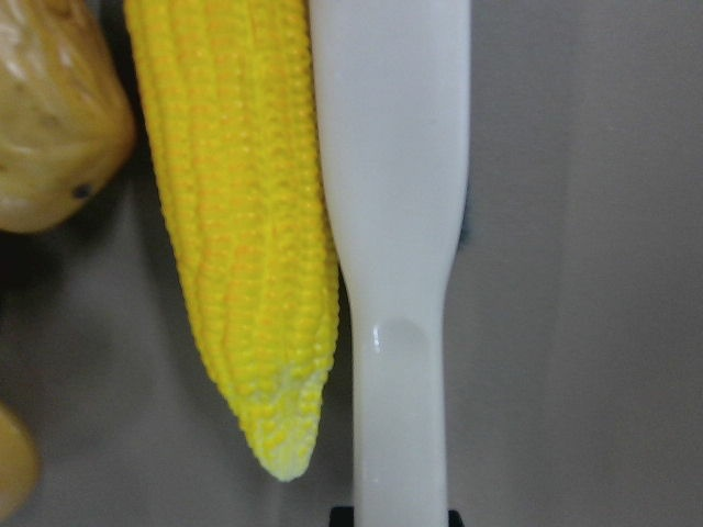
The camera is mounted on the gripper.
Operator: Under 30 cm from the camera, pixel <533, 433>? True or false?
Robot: true
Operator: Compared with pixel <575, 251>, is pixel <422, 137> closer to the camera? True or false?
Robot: true
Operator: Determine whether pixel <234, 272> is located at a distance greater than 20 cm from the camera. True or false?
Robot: false
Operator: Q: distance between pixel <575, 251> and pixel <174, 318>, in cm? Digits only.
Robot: 14.1
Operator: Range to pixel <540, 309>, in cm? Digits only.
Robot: 18.2
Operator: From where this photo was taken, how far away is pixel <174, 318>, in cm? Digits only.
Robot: 16.7
